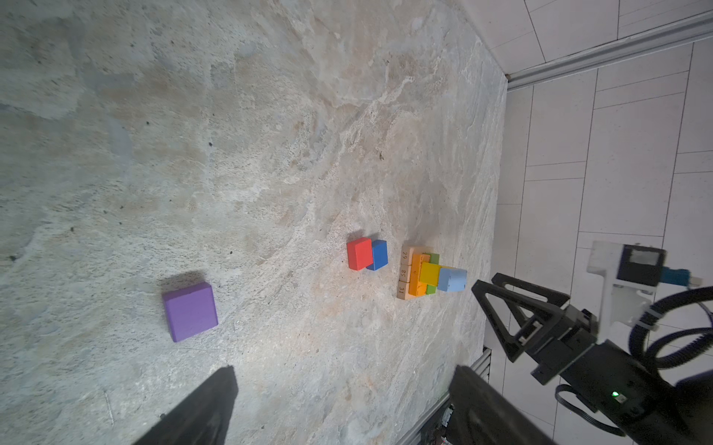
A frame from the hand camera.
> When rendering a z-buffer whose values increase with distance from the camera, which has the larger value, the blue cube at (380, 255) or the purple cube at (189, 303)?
The blue cube
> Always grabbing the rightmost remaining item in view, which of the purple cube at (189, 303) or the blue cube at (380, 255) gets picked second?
The purple cube
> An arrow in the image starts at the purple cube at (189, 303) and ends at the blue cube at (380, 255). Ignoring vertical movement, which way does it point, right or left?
Right
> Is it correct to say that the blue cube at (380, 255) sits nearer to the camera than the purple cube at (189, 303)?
No
